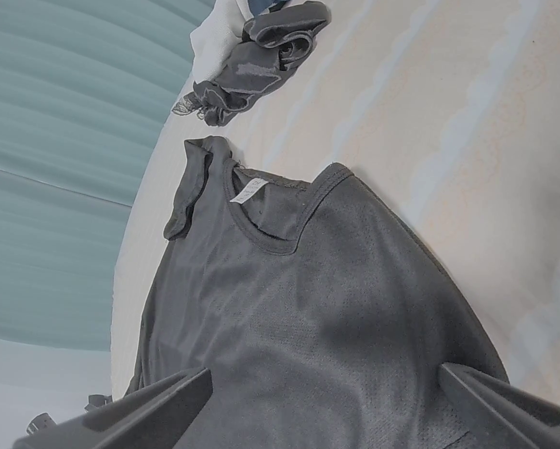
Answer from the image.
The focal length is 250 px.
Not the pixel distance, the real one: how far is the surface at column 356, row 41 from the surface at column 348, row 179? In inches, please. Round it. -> 6 inches
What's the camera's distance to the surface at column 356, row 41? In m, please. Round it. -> 0.18 meters
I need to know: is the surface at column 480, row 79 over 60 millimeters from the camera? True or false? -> true
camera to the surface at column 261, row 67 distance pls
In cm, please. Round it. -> 25 centimeters
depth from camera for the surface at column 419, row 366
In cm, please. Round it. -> 8 centimeters
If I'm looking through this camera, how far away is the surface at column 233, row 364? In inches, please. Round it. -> 7 inches
